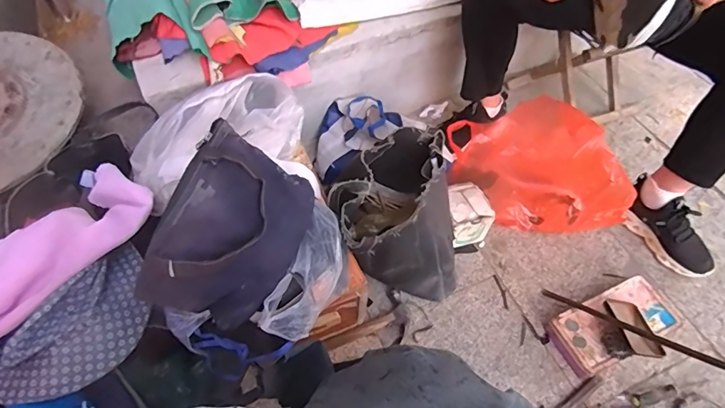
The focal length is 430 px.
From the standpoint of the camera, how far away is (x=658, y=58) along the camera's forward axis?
4.151 ft

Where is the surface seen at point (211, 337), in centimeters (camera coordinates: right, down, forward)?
(-21.5, 19.0, 60.8)

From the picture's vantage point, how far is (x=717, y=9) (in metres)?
0.74

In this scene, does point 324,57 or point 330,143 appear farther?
point 330,143

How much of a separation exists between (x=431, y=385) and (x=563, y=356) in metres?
0.53

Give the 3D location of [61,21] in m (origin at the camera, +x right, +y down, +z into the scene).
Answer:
(-1.089, -0.658, 1.556)

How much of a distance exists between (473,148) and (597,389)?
1.820ft

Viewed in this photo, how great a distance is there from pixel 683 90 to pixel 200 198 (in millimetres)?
1249

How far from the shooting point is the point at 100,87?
1.34 m

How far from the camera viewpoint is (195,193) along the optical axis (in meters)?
0.61

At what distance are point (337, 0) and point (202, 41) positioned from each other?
325 millimetres

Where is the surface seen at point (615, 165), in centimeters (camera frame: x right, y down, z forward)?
(48.5, -7.4, 84.0)

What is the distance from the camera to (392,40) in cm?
98.3

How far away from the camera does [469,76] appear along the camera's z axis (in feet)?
3.26

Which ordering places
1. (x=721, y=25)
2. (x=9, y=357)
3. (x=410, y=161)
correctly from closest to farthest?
1. (x=9, y=357)
2. (x=721, y=25)
3. (x=410, y=161)

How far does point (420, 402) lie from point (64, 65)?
984mm

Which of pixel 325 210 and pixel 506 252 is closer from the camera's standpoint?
pixel 325 210

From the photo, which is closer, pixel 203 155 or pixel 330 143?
pixel 203 155

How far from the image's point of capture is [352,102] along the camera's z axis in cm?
102.4

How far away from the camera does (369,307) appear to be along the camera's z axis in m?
0.89

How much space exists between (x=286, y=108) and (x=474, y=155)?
482mm

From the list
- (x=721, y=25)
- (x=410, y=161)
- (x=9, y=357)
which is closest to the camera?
(x=9, y=357)

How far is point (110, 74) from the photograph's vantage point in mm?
1349
